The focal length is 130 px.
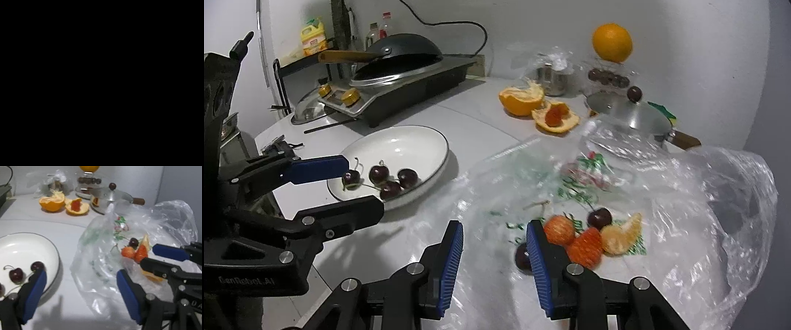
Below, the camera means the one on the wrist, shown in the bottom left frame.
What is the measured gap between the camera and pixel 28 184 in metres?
0.523

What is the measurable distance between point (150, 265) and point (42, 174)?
0.651 metres

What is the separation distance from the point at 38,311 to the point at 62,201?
357 mm

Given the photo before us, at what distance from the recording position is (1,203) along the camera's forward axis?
1.219 feet

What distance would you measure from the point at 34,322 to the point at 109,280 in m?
0.139

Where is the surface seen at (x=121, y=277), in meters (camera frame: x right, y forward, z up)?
(0.019, 0.111, -0.026)

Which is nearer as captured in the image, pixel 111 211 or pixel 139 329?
pixel 139 329

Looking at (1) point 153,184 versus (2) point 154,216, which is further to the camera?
(1) point 153,184

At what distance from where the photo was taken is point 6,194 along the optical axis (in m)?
0.395

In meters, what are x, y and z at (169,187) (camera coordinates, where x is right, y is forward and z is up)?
(0.361, 0.516, 0.290)

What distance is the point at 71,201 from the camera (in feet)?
1.530

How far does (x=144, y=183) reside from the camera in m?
0.757

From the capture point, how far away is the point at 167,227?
1.142 feet

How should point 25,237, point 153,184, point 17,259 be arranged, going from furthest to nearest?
point 153,184, point 25,237, point 17,259

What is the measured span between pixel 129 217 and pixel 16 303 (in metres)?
0.317

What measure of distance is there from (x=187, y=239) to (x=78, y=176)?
19.55 inches

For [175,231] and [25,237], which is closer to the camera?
[25,237]

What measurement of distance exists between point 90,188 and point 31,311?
0.551 metres

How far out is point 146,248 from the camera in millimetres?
289

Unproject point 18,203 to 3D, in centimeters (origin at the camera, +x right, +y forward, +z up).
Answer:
(-36.4, 45.3, 20.0)

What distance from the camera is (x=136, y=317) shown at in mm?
72

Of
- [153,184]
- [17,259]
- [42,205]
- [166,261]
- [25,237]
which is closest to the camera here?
[17,259]

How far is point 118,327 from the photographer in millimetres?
169
